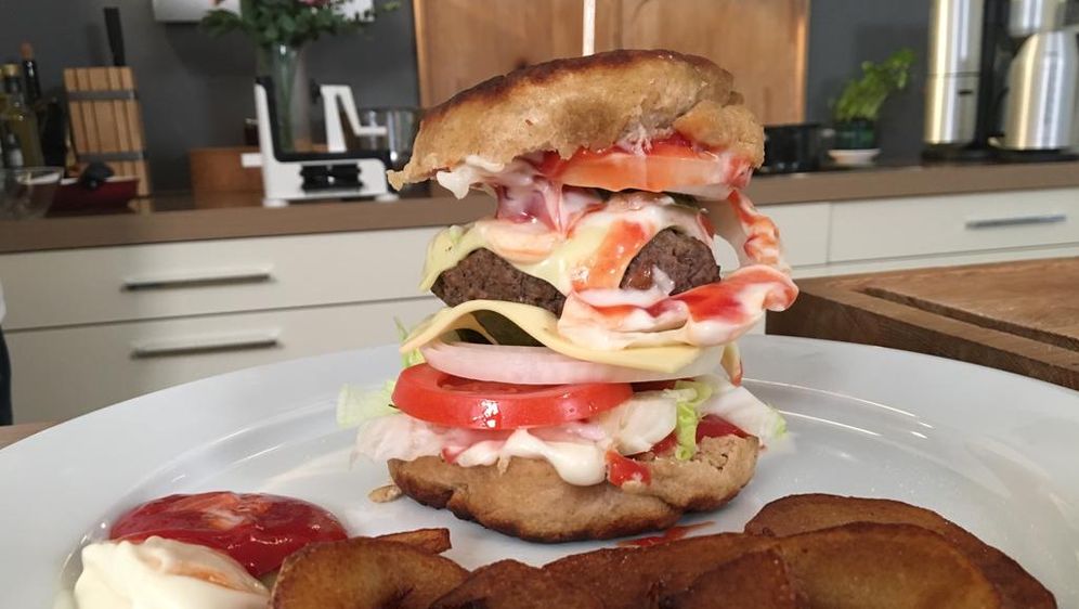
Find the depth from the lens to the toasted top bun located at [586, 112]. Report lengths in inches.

13.9 inches

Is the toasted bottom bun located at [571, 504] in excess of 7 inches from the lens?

yep

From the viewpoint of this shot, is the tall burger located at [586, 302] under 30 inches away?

yep

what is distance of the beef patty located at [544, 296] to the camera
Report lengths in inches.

14.8 inches

